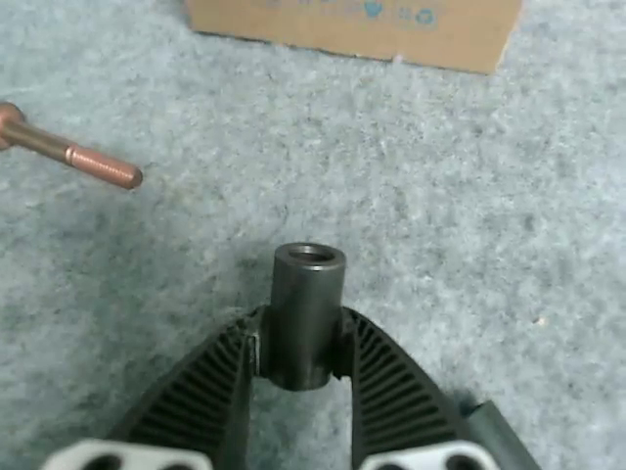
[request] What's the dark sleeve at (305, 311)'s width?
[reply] 18 mm
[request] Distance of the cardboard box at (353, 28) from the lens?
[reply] 206 mm
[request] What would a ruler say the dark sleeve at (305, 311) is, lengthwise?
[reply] 39 mm
